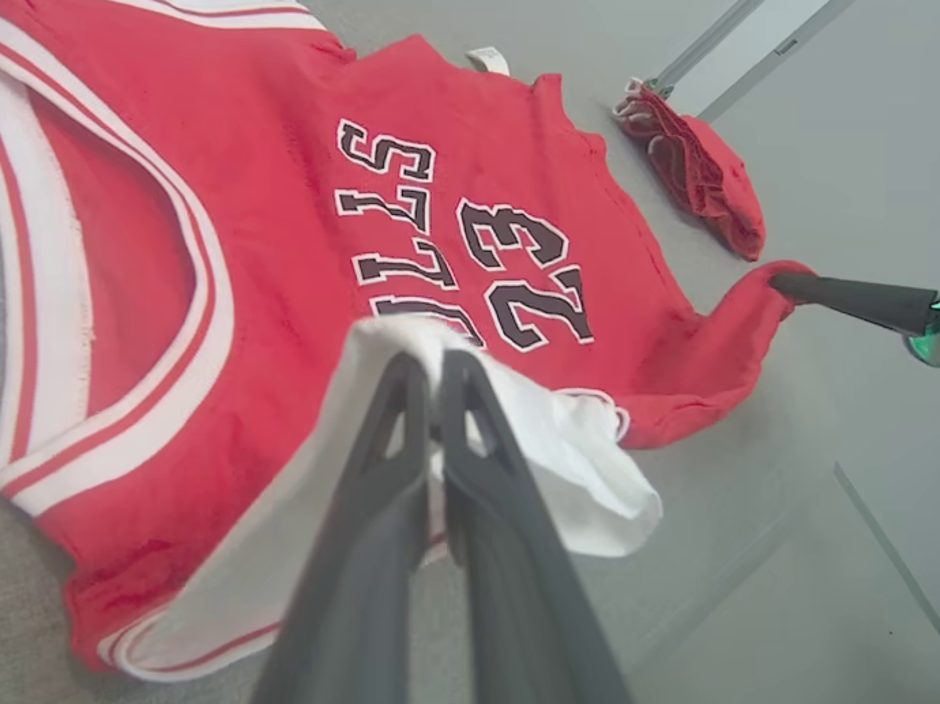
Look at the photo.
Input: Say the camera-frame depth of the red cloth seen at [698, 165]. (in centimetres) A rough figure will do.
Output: 57 cm
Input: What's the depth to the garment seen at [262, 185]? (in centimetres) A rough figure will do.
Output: 27 cm
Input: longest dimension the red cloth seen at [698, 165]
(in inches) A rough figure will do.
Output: 7 in
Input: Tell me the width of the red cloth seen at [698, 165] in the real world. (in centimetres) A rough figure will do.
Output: 6 cm
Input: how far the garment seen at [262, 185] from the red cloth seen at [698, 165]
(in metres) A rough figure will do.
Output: 0.42 m
